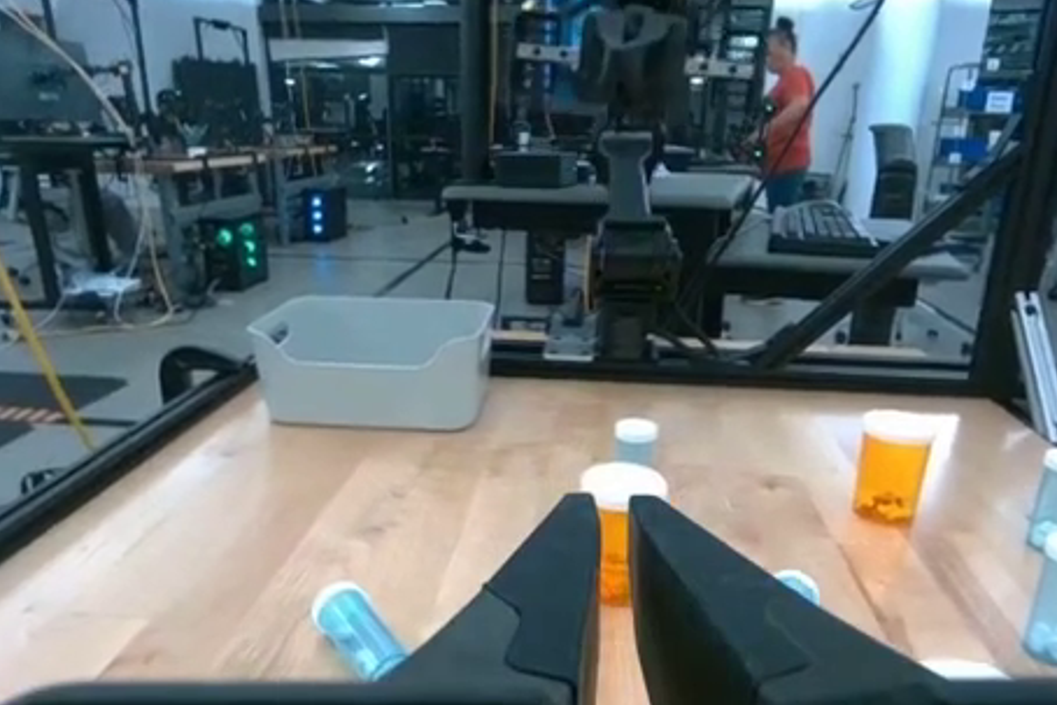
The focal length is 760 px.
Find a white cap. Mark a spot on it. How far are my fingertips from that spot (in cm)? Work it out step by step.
Where the fingertips would meet: pixel (616, 532), depth ≈ 11.0 cm
White cap: pixel (620, 475), depth ≈ 40.4 cm
Ahead = object depth − fingertip depth = 40.4 − 11.0 = 29.4 cm
Right of the fingertips ≈ 2.9 cm
Down from the fingertips ≈ 2.1 cm
Distance = √(ahead² + right² + down²) = √(29.4² + 2.9² + 2.1²) = 29.6 cm
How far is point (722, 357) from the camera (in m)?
0.768
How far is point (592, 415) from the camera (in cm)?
66.8
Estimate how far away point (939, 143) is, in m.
4.237
